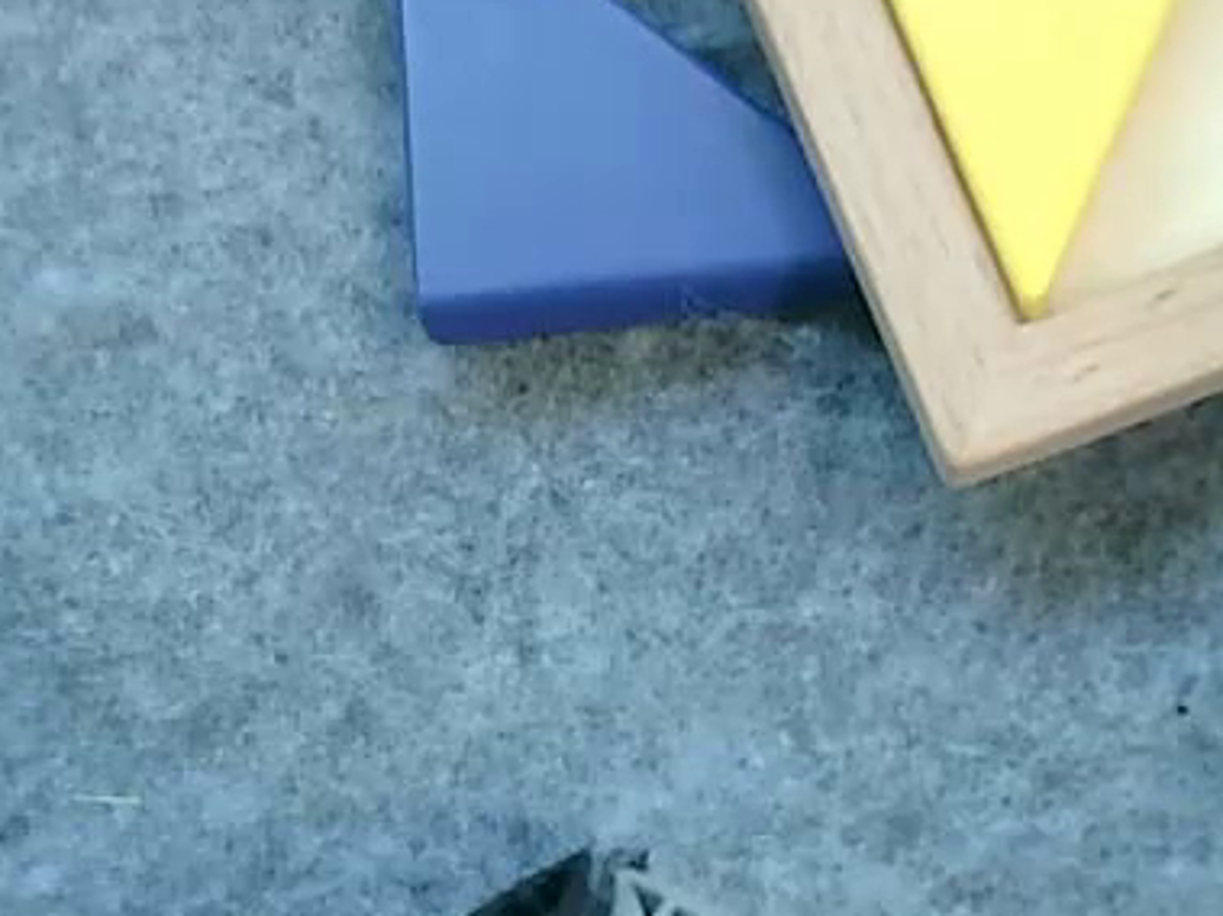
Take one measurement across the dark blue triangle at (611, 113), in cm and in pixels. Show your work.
Actual span ≈ 3.2 cm
Edge pixels: (405, 128), (756, 103)
Span in the image = √((756 - 405)² + (128 - 103)²) = 352 px
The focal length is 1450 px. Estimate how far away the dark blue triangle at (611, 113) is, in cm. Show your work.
Distance from the camera = focal length · actual span / span in the image = 1450 · 3.2 / 352 = 13.2 cm
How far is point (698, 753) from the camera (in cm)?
13.4
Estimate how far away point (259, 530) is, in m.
0.143
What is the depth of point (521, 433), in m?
0.139
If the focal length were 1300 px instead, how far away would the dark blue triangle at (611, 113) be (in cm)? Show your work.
Distance from the camera = focal length · actual span / span in the image = 1300 · 3.2 / 352 = 11.8 cm
